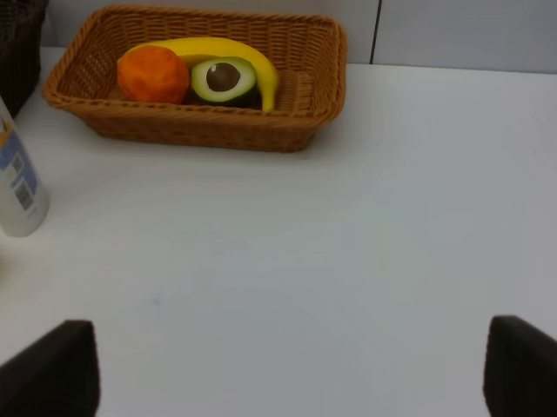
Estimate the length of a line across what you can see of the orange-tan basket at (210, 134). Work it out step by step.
True size ≈ 30.1 cm
Opposite edges: (52, 70), (345, 86)
Size in pixels = √((345 − 52)² + (86 − 70)²) = 293 px
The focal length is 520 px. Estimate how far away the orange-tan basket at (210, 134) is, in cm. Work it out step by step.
Depth = focal length × true size / size in pixels = 520 × 30.1 / 293 = 53.4 cm
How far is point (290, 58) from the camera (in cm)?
64.6
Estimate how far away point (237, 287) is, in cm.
44.5
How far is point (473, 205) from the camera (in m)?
0.51
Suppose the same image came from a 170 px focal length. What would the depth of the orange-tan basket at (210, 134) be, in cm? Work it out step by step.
Depth = focal length × true size / size in pixels = 170 × 30.1 / 293 = 17.5 cm
